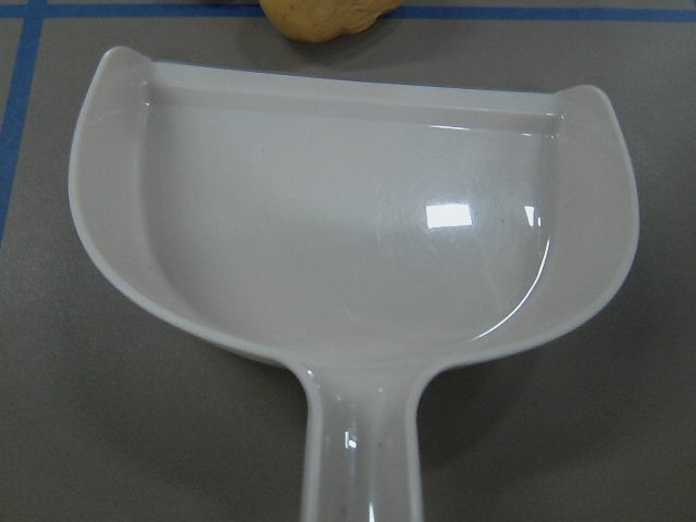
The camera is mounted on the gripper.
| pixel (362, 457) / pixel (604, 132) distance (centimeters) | 19.3 |
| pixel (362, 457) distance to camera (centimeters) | 14.7 |
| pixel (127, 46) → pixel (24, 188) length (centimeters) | 9.4 |
